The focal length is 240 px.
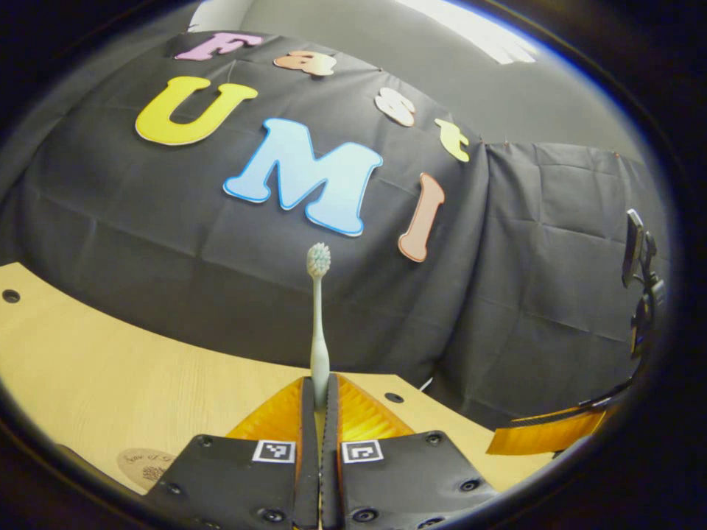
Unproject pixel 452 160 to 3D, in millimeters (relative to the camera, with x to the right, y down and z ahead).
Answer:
(475, -541, 926)

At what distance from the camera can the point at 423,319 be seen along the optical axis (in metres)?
0.893

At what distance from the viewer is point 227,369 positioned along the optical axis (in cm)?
40.0

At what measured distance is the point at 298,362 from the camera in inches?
25.95

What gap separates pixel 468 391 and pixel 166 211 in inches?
50.56

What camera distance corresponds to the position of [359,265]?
2.392 feet

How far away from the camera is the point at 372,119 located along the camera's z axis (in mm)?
731

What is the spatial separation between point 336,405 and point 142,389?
339 millimetres

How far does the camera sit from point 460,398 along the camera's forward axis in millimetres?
788

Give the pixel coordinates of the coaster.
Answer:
(143,466)

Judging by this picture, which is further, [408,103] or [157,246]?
[408,103]

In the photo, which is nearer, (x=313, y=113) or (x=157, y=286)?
(x=157, y=286)

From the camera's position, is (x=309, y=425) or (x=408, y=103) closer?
(x=309, y=425)

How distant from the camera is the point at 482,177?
98.0 centimetres

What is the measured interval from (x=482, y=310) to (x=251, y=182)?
0.995m

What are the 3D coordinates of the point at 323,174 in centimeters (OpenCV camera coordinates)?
(-8.1, -30.6, 65.2)

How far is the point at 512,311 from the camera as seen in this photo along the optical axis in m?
0.781

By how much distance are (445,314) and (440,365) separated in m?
0.272

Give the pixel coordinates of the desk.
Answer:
[92,368]
